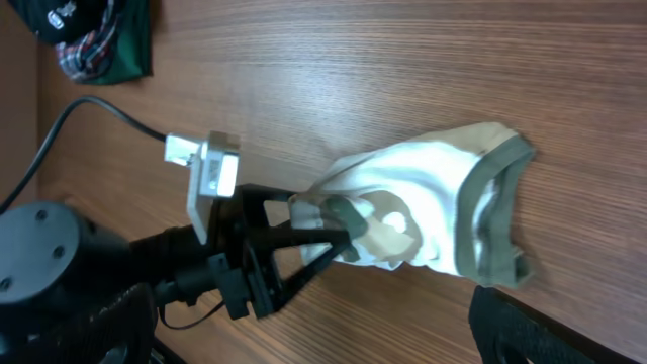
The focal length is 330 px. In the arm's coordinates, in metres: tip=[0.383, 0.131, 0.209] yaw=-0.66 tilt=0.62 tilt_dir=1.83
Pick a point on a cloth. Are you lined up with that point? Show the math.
Cloth: pixel (435, 206)
Where the gripper would land if it went straight down: (440, 212)
Offset right in the image: about -0.004 m
Offset up in the image: about 0.003 m
Image right, in the arm's axes = (cos(yaw), sin(yaw)) = (cos(-0.66), sin(-0.66)) = (0.790, -0.613)
Image up, in the arm's axes = (-sin(yaw), cos(yaw)) = (0.613, 0.790)
Move = offset right * image right + offset up * image up = -0.004 * (0.790, -0.613) + 0.003 * (0.613, 0.790) = (-0.001, 0.005) m
Goal = tip + move = (0.383, 0.131) + (-0.001, 0.005) = (0.382, 0.136) m
Distance to move = sqrt((-0.001)^2 + 0.005^2) = 0.005 m
Lined up (within 0.02 m)? 0.005 < 0.02, so yes
